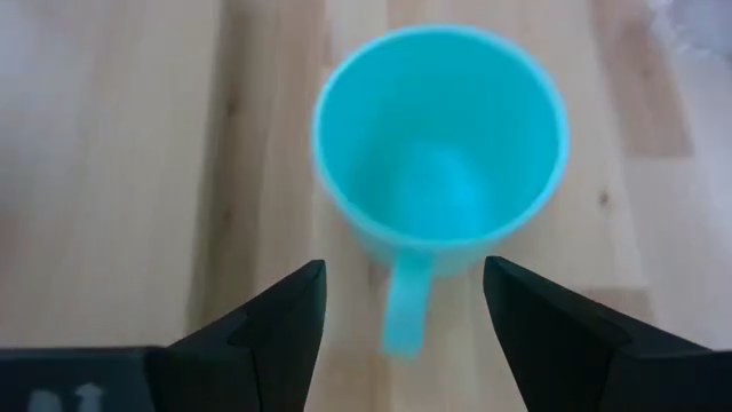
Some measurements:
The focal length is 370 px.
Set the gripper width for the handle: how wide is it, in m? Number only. 0.013
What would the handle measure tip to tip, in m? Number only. 0.031
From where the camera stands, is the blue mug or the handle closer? handle
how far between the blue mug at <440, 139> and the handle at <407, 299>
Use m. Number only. 0.100
